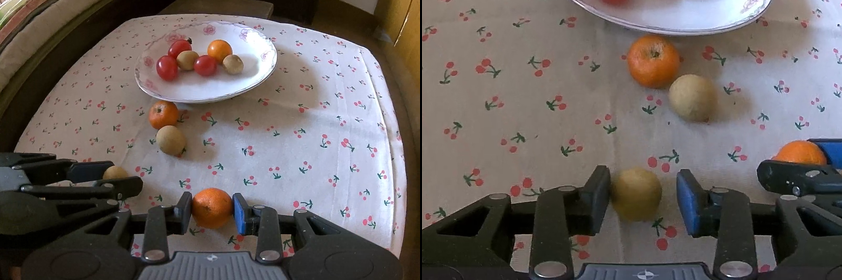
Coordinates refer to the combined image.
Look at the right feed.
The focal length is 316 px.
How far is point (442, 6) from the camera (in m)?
0.214
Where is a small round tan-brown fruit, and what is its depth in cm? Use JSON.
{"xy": [636, 193], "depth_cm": 14.2}
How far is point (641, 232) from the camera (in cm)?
15.9
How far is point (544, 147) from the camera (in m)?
0.175
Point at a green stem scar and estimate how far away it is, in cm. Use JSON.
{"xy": [654, 55], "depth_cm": 19.2}
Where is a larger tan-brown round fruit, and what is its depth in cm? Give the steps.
Pixel: (692, 98)
Endpoints: (668, 98), (717, 98)
Apparent span = 717 − 668 = 49 px
Actual span ≈ 3.0 cm
Distance from the camera = focal length × actual span / apparent span = 316 × 3.0 / 49 = 19.3 cm
